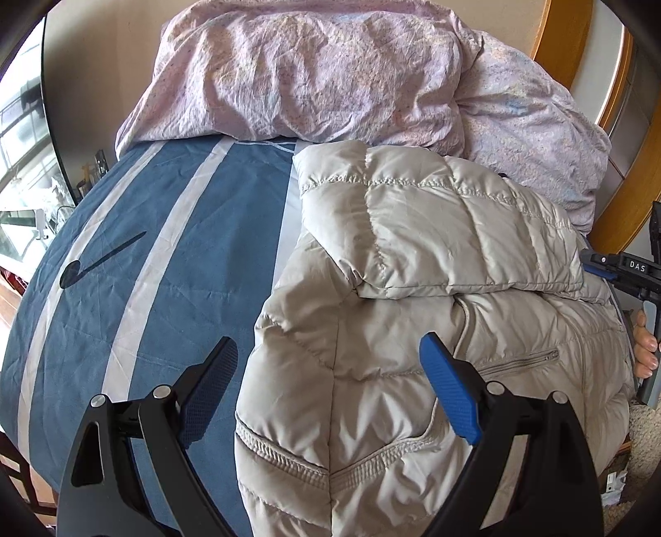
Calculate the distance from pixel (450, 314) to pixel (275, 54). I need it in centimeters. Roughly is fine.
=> I'd say 41 centimeters.
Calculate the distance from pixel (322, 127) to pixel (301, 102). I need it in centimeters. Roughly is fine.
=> I'd say 5 centimeters.
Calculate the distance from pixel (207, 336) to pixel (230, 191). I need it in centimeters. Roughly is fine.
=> I'd say 18 centimeters.
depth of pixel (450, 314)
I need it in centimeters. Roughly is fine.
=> 17 centimeters, roughly.
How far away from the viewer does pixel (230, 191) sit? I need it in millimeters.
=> Roughly 277 millimeters.
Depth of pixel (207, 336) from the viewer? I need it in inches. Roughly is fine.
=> 7 inches from the camera.
